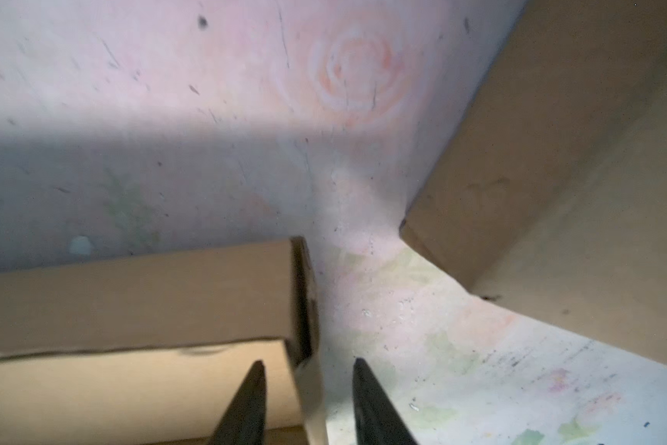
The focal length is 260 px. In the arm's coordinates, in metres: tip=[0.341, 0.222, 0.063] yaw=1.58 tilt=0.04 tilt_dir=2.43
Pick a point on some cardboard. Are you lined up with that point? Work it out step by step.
Cardboard: at (537, 211)
Going straight down, the gripper lands at: (301, 284)
Offset right in the picture ~ 0.064 m
Offset up in the picture ~ 0.059 m
Picture right, in the arm's axes = (cos(yaw), sin(yaw)) = (cos(1.58), sin(1.58)) = (-0.009, 1.000)
Picture up, in the arm's axes = (-sin(yaw), cos(yaw)) = (-1.000, -0.009)
Move = offset right * picture right + offset up * picture up = 0.064 * (-0.009, 1.000) + 0.059 * (-1.000, -0.009) = (-0.060, 0.063) m
New position = tip + move = (0.341, 0.222) + (-0.060, 0.063) = (0.281, 0.285) m
Length of the move = sqrt((-0.060)**2 + 0.063**2) = 0.087 m
Lined up (within 0.02 m)? 0.087 >= 0.02, so no
